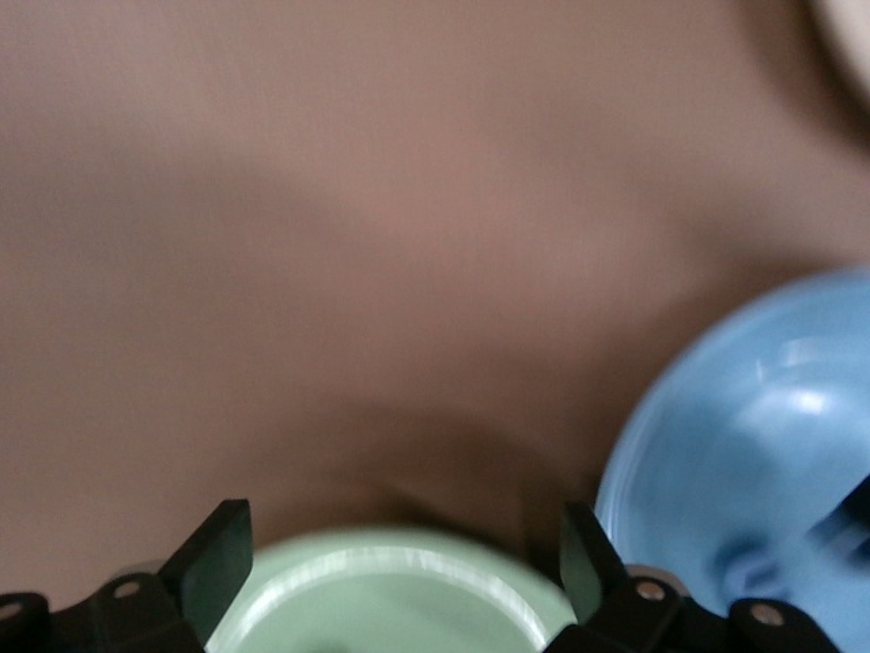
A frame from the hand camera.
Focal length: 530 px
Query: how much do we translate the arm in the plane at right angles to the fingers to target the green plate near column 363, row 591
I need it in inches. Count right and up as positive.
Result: -0.8, -1.9
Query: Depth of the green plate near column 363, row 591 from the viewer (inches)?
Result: 8.4
